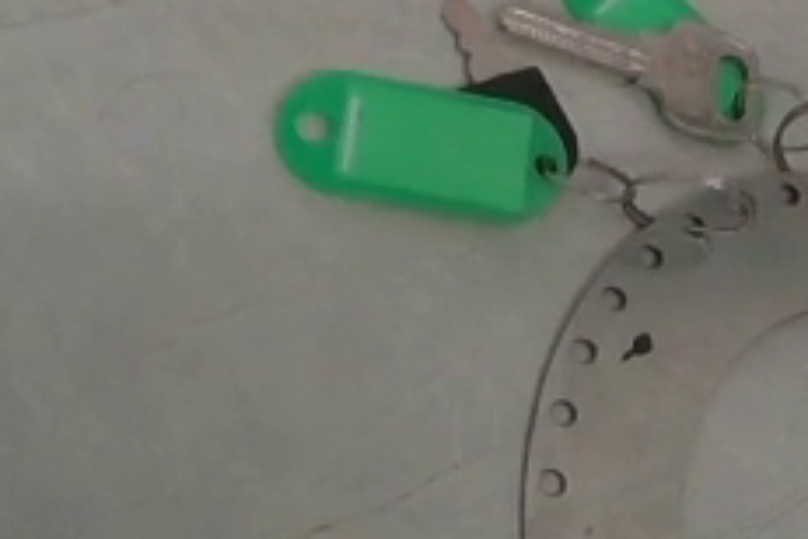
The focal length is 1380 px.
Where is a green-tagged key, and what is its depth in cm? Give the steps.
Location: (358, 138)
Opposite edges: (276, 120), (565, 173)
Size in the image = sqrt((565 - 276)**2 + (173 - 120)**2) = 294 px
Physical size ~ 5.1 cm
Distance from the camera = focal length * physical size / size in the image = 1380 * 5.1 / 294 = 23.9 cm
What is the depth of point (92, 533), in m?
0.183
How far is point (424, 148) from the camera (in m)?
0.227
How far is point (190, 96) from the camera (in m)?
0.222
